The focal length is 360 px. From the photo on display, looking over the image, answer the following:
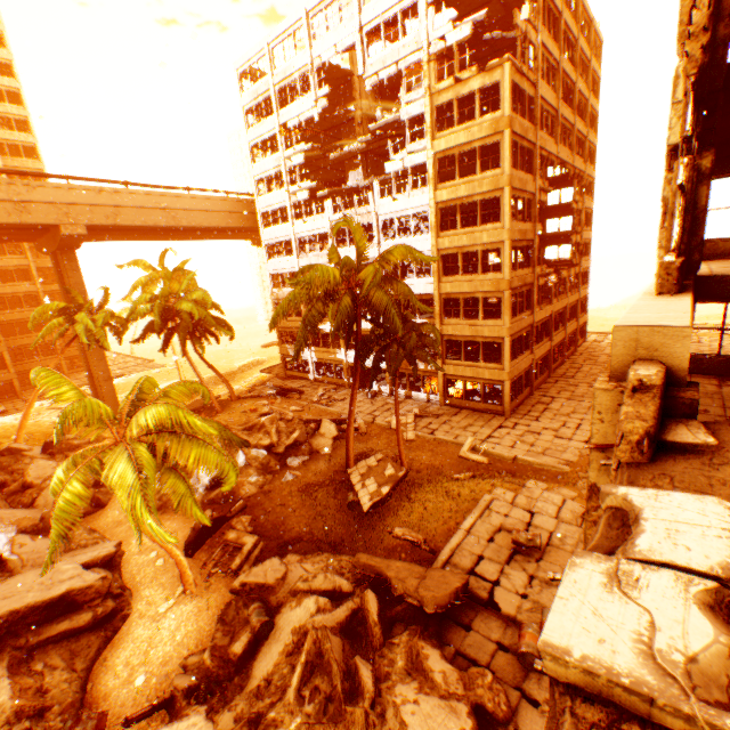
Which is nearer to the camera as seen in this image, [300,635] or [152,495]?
[152,495]

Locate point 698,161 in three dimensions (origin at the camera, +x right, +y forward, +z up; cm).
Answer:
(508, 556, 310)

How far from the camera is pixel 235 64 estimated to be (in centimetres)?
3359

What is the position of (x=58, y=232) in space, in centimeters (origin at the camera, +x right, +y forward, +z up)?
(-2410, 2872, 1046)

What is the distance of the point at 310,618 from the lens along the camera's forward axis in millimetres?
9875

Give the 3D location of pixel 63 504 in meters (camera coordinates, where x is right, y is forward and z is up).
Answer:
(-6.80, 8.23, -3.15)

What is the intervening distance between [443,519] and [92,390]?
37120 millimetres

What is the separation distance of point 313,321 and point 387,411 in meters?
14.4

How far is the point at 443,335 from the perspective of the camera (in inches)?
1061

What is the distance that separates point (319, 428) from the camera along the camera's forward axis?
25.4 meters

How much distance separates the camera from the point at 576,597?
1309mm

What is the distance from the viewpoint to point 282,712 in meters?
8.01

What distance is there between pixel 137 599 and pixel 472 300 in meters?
37.3

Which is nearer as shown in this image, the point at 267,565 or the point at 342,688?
the point at 342,688

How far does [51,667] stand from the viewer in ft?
33.2

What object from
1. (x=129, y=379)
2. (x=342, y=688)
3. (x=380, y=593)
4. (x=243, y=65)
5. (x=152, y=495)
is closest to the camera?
(x=152, y=495)

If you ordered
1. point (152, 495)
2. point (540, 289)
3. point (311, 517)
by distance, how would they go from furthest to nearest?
point (540, 289) > point (311, 517) > point (152, 495)

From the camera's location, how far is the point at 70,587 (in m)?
11.4

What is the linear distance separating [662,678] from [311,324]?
1607cm

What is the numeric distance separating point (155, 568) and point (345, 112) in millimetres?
35353

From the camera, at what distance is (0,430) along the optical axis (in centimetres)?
2928

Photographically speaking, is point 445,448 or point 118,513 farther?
point 445,448

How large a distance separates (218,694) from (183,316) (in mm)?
26733
